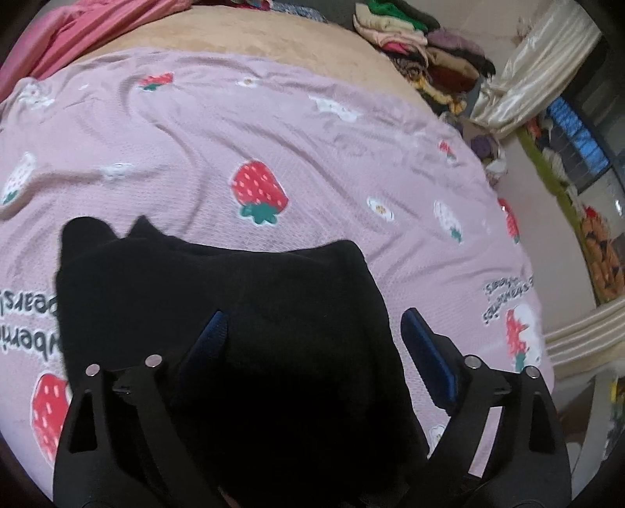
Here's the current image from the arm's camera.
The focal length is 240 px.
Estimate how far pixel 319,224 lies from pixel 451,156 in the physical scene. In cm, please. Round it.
44 cm
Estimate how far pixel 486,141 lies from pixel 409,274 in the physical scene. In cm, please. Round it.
151 cm
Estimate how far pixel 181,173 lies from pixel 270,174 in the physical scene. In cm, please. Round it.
9 cm
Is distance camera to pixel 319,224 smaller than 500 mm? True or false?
true
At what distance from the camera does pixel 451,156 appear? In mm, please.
I'd say 463 mm.
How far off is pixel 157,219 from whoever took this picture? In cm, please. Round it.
About 16 cm from the camera.
